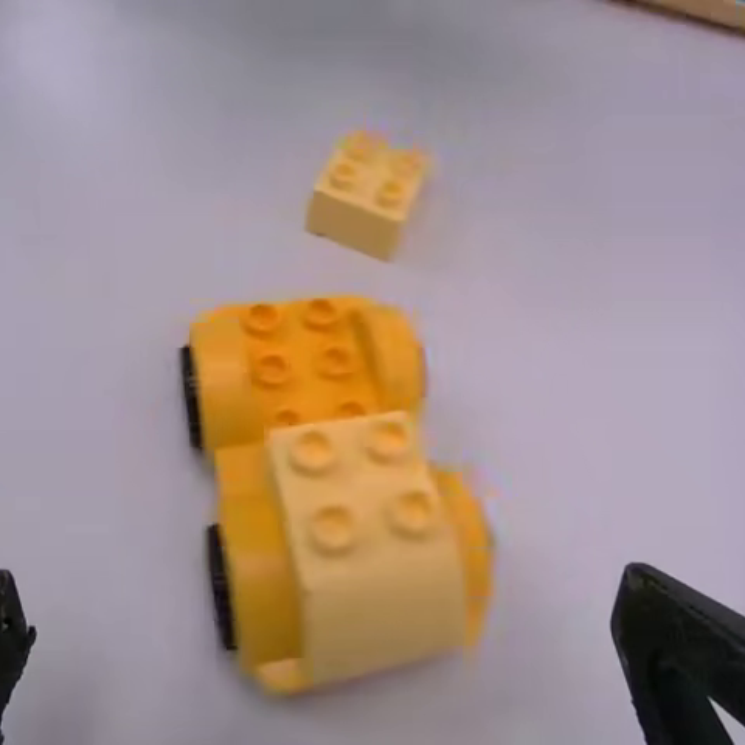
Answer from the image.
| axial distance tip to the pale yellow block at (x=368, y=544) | 20 millimetres. |
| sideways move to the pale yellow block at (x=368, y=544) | Right by 9 millimetres. |
